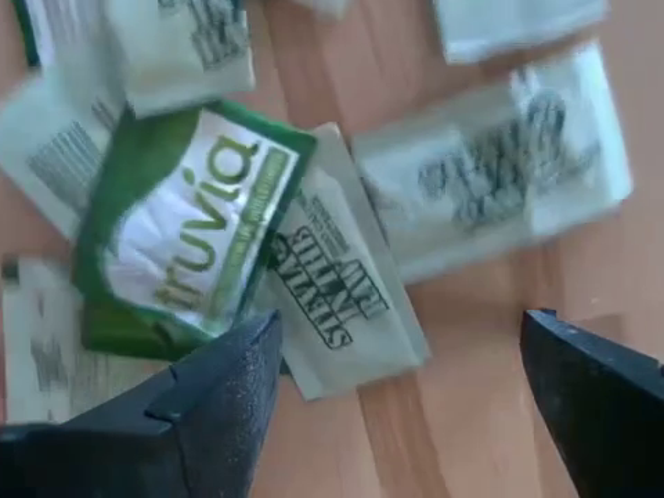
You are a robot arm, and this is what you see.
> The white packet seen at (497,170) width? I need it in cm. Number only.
3.6
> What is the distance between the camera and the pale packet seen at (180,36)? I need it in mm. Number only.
92
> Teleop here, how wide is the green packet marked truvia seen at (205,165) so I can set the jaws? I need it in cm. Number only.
3.9
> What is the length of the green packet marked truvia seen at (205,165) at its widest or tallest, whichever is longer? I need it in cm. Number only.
6.4
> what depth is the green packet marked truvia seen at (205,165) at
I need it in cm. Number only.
9.6
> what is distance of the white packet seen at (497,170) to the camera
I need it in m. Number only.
0.098
